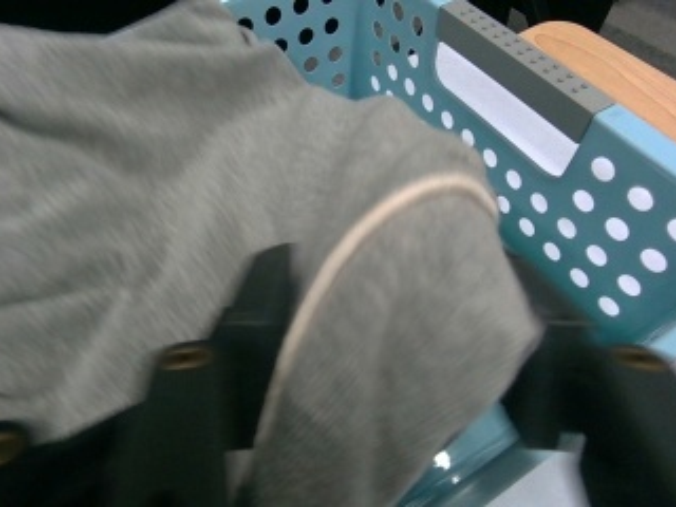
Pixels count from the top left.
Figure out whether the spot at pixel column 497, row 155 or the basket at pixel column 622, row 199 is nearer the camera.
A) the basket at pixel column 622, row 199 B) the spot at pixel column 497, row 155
A
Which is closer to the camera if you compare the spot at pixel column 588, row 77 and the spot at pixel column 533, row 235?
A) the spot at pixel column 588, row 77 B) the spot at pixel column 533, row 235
B
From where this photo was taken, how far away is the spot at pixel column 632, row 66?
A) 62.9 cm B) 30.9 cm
B
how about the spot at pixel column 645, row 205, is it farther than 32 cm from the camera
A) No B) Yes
A
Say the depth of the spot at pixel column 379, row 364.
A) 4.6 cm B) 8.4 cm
B
